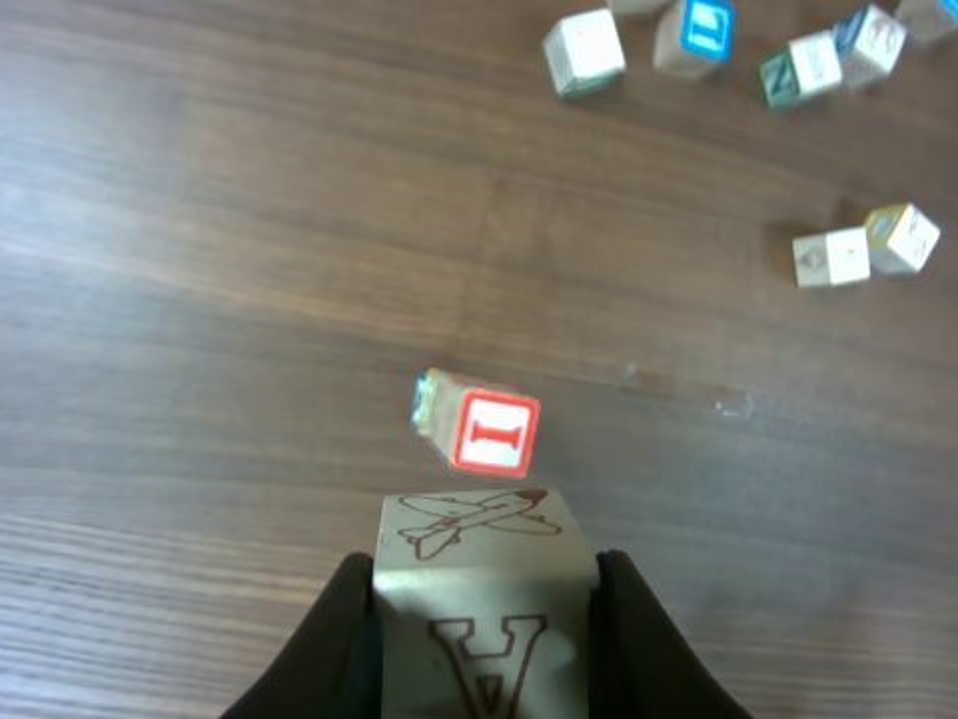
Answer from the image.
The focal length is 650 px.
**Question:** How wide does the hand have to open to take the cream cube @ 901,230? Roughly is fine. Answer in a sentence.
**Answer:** Measured across, the cream cube @ 901,230 comes to 4 centimeters.

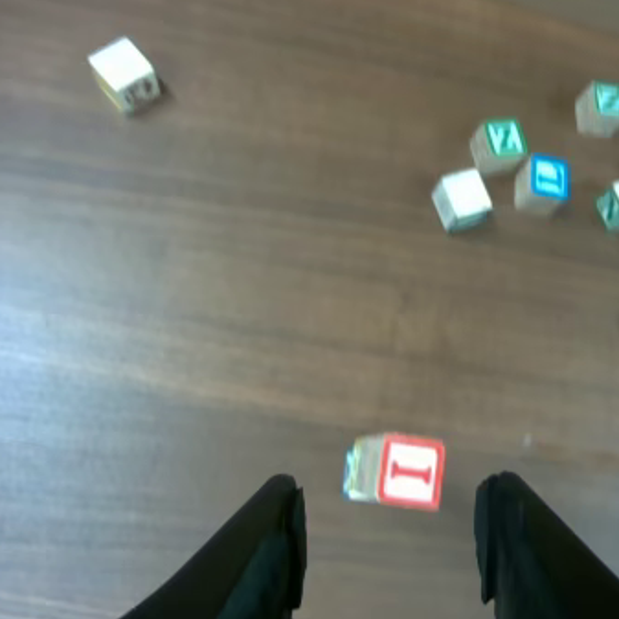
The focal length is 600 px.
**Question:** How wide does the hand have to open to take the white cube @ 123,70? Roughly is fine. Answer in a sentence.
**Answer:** Measured across, the white cube @ 123,70 comes to 3 centimeters.

